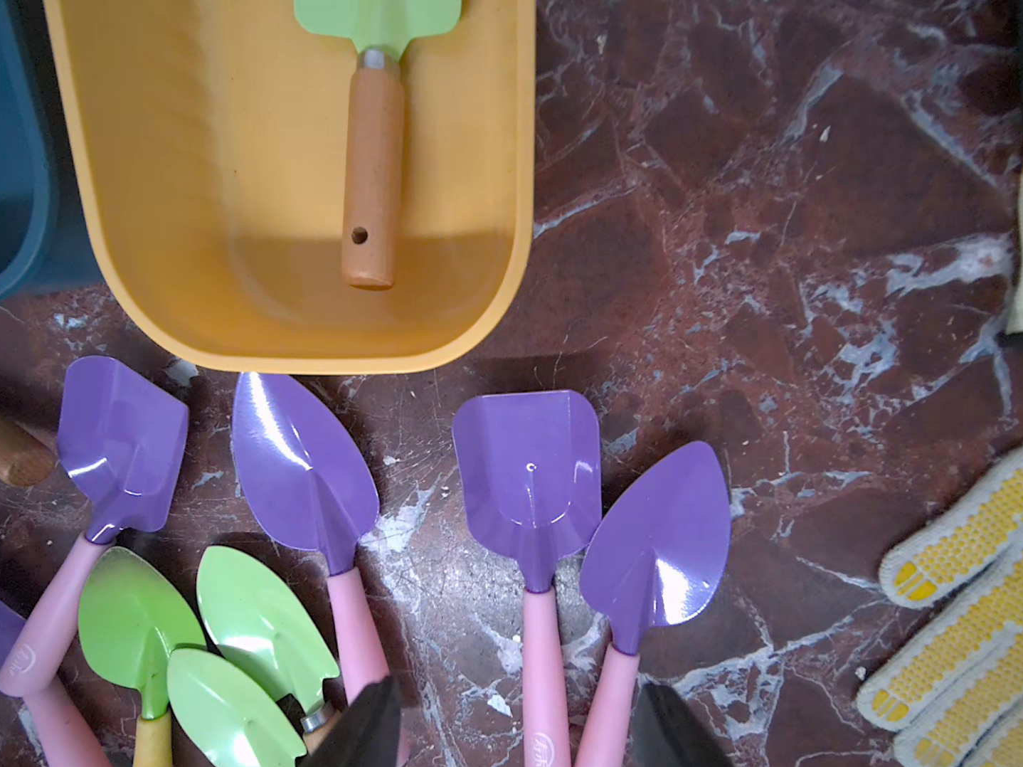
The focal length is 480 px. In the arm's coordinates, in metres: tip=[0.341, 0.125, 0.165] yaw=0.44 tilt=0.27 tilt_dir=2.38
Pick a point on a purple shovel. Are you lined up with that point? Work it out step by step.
Purple shovel: at (527, 440)
Where the gripper would land: (547, 474)
Error right in the picture ≈ -0.010 m
Error up in the picture ≈ 0.017 m
Picture right, in the arm's axes = (cos(yaw), sin(yaw)) = (cos(0.44), sin(0.44)) = (0.905, 0.426)
Picture up, in the arm's axes = (-sin(yaw), cos(yaw)) = (-0.426, 0.905)
Move = error right × picture right + error up × picture up = -0.010 × (0.905, 0.426) + 0.017 × (-0.426, 0.905) = (-0.016, 0.011) m
Goal = tip + move = (0.341, 0.125) + (-0.016, 0.011) = (0.325, 0.136) m
Length of the move = √((-0.016)² + 0.011²) = 0.019 m
Lined up (within 0.02 m)? 0.019 < 0.02, so yes
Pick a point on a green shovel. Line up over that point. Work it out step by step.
Green shovel: at (139, 620)
Where the gripper would land: (547, 474)
Error right in the picture ≈ -0.241 m
Error up in the picture ≈ -0.094 m
Picture right, in the arm's axes = (cos(yaw), sin(yaw)) = (cos(0.44), sin(0.44)) = (0.905, 0.426)
Picture up, in the arm's axes = (-sin(yaw), cos(yaw)) = (-0.426, 0.905)
Move = error right × picture right + error up × picture up = -0.241 × (0.905, 0.426) + (-0.094) × (-0.426, 0.905) = (-0.178, -0.188) m
Goal = tip + move = (0.341, 0.125) + (-0.178, -0.188) = (0.163, -0.063) m
Length of the move = √((-0.178)² + (-0.188)²) = 0.259 m
Lined up before the move (within 0.02 m)? 0.259 ≥ 0.02, so no
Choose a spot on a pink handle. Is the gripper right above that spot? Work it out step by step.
Pink handle: at (48, 632)
Where the gripper would land: (547, 474)
Error right in the picture ≈ -0.282 m
Error up in the picture ≈ -0.095 m
Picture right, in the arm's axes = (cos(yaw), sin(yaw)) = (cos(0.44), sin(0.44)) = (0.905, 0.426)
Picture up, in the arm's axes = (-sin(yaw), cos(yaw)) = (-0.426, 0.905)
Move = error right × picture right + error up × picture up = -0.282 × (0.905, 0.426) + (-0.095) × (-0.426, 0.905) = (-0.215, -0.206) m
Goal = tip + move = (0.341, 0.125) + (-0.215, -0.206) = (0.126, -0.081) m
Length of the move = √((-0.215)² + (-0.206)²) = 0.298 m
Lined up (within 0.02 m)? 0.298 ≥ 0.02, so no
